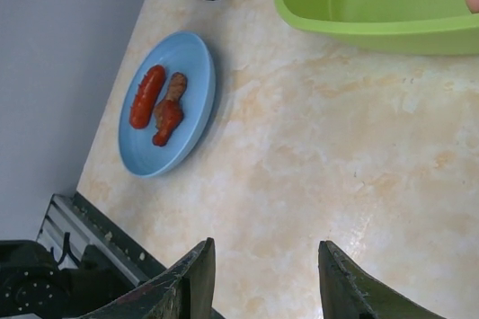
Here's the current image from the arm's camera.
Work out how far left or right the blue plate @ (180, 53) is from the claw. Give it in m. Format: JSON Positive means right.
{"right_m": -0.126}
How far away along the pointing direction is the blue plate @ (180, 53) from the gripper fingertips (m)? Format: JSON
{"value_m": 0.404}
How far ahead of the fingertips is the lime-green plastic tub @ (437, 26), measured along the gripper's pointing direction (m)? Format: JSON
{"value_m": 0.138}
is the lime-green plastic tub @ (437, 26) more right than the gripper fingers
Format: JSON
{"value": true}
